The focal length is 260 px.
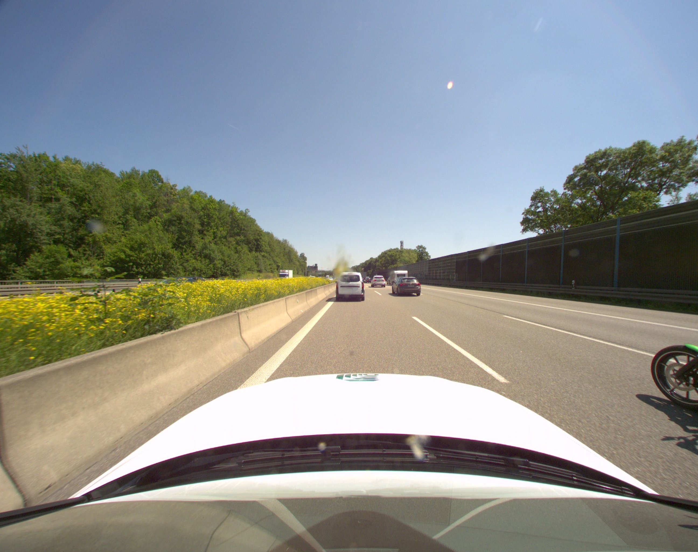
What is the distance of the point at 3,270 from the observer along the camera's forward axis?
30429mm

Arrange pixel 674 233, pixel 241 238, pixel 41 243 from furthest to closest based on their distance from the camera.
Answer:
1. pixel 241 238
2. pixel 41 243
3. pixel 674 233

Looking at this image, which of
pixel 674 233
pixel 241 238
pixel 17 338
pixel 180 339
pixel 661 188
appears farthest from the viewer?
pixel 241 238

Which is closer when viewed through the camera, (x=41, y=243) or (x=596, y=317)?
(x=596, y=317)

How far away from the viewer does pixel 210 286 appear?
6019mm

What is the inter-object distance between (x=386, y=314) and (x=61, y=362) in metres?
8.97

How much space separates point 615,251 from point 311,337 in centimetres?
1923

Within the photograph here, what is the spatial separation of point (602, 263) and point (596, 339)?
47.3ft

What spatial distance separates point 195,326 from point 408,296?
17267 millimetres

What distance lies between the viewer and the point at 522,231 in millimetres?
50124

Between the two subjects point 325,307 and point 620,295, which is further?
point 620,295

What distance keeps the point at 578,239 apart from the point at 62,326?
24.5 meters

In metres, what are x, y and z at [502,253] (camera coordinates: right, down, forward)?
(15.65, -2.16, 27.60)

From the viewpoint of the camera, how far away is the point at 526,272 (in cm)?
2358

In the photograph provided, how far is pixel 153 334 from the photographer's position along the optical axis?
3.20 metres

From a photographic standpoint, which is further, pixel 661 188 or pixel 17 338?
pixel 661 188

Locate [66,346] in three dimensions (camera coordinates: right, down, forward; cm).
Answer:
(-277, 69, 251)

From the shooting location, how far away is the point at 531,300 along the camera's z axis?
16.1m

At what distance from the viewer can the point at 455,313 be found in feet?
34.3

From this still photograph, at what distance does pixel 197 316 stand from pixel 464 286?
3498cm

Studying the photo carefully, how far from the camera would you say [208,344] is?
4113 mm

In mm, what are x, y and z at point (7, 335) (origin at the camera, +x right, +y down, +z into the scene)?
(-3040, 530, 2295)

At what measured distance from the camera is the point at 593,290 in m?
15.4
